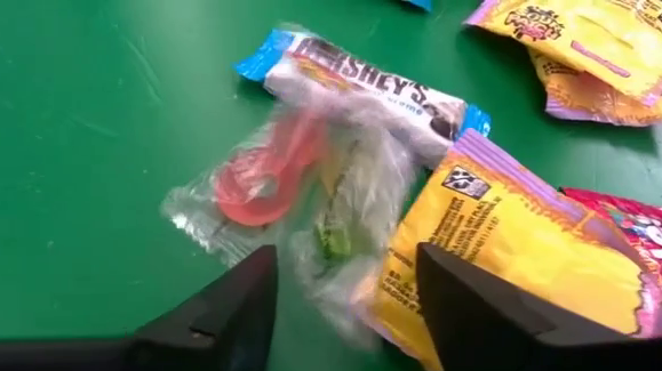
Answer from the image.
**In which direction and by how much should the end effector translate sideways to align with the yellow packet at (481, 244), in mm? Just the number. Positive means right.**
37

**Camera distance of the yellow packet at (481, 244), in mm? Just the number.**
100

**Which direction along the image's vertical axis must the gripper shift to point at the yellow packet at (481, 244)?**
up

